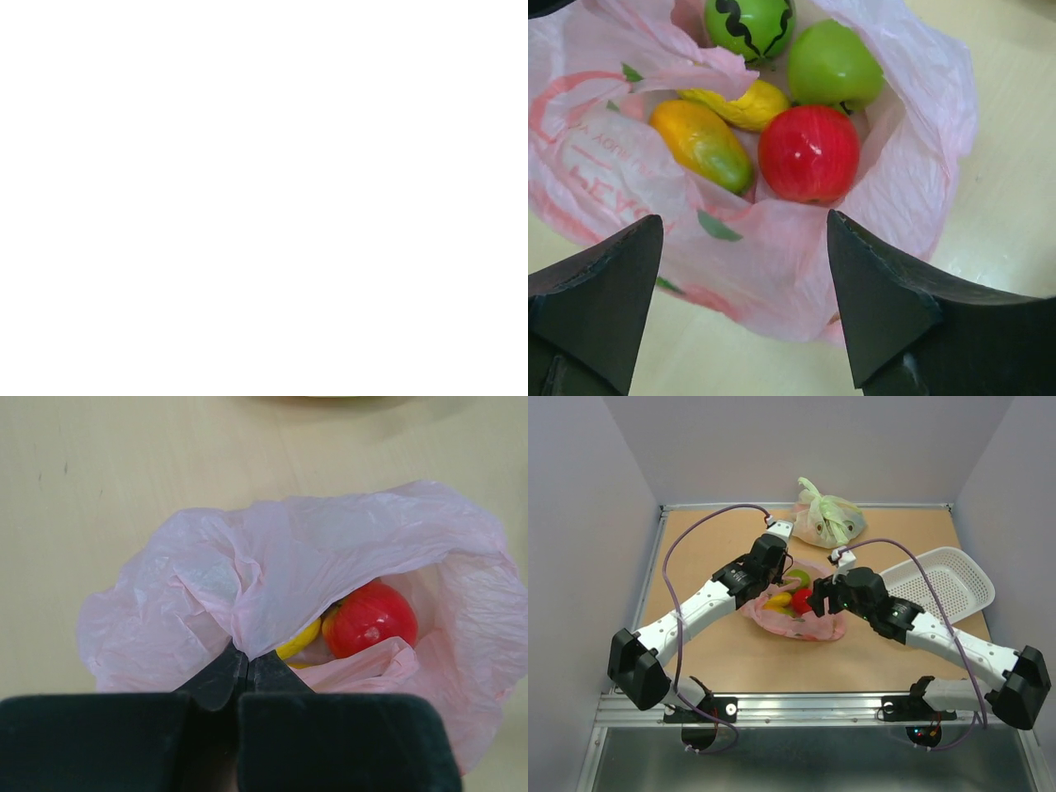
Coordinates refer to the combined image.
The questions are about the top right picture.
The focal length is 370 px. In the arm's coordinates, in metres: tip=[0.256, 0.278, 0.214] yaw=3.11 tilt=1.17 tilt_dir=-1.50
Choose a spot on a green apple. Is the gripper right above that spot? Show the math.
Green apple: pixel (832, 67)
Where the gripper would land: (799, 253)
Error right in the image ≈ 0.039 m
Error up in the image ≈ 0.136 m
Image right, in the arm's axes = (cos(yaw), sin(yaw)) = (cos(3.11), sin(3.11)) = (-1.000, 0.032)
Image up, in the arm's axes = (-sin(yaw), cos(yaw)) = (-0.032, -1.000)
Move = error right × image right + error up × image up = 0.039 × (-1.000, 0.032) + 0.136 × (-0.032, -1.000) = (-0.043, -0.135) m
Target = tip + move = (0.256, 0.278) + (-0.043, -0.135) = (0.213, 0.143) m
Length of the move = √((-0.043)² + (-0.135)²) = 0.142 m
Lined up (within 0.02 m)? 0.142 ≥ 0.02, so no
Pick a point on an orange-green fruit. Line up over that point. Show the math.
Orange-green fruit: pixel (700, 144)
Where the gripper would land: (799, 253)
Error right in the image ≈ -0.065 m
Error up in the image ≈ 0.080 m
Image right, in the arm's axes = (cos(yaw), sin(yaw)) = (cos(3.11), sin(3.11)) = (-1.000, 0.032)
Image up, in the arm's axes = (-sin(yaw), cos(yaw)) = (-0.032, -1.000)
Move = error right × image right + error up × image up = -0.065 × (-1.000, 0.032) + 0.080 × (-0.032, -1.000) = (0.062, -0.082) m
Target = tip + move = (0.256, 0.278) + (0.062, -0.082) = (0.318, 0.196) m
Length of the move = √(0.062² + (-0.082)²) = 0.103 m
Lined up before moving (within 0.02 m)? 0.103 ≥ 0.02, so no
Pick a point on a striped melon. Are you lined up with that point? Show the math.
Striped melon: pixel (748, 10)
Where the gripper would land: (799, 253)
Error right in the image ≈ -0.023 m
Error up in the image ≈ 0.183 m
Image right, in the arm's axes = (cos(yaw), sin(yaw)) = (cos(3.11), sin(3.11)) = (-1.000, 0.032)
Image up, in the arm's axes = (-sin(yaw), cos(yaw)) = (-0.032, -1.000)
Move = error right × image right + error up × image up = -0.023 × (-1.000, 0.032) + 0.183 × (-0.032, -1.000) = (0.017, -0.184) m
Target = tip + move = (0.256, 0.278) + (0.017, -0.184) = (0.273, 0.094) m
Length of the move = √(0.017² + (-0.184)²) = 0.185 m
Lined up (within 0.02 m)? 0.185 ≥ 0.02, so no
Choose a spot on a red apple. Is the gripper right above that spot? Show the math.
Red apple: pixel (810, 151)
Where the gripper would land: (799, 253)
Error right in the image ≈ 0.019 m
Error up in the image ≈ 0.067 m
Image right, in the arm's axes = (cos(yaw), sin(yaw)) = (cos(3.11), sin(3.11)) = (-1.000, 0.032)
Image up, in the arm's axes = (-sin(yaw), cos(yaw)) = (-0.032, -1.000)
Move = error right × image right + error up × image up = 0.019 × (-1.000, 0.032) + 0.067 × (-0.032, -1.000) = (-0.021, -0.066) m
Target = tip + move = (0.256, 0.278) + (-0.021, -0.066) = (0.235, 0.212) m
Length of the move = √((-0.021)² + (-0.066)²) = 0.069 m
Lined up (within 0.02 m)? 0.069 ≥ 0.02, so no
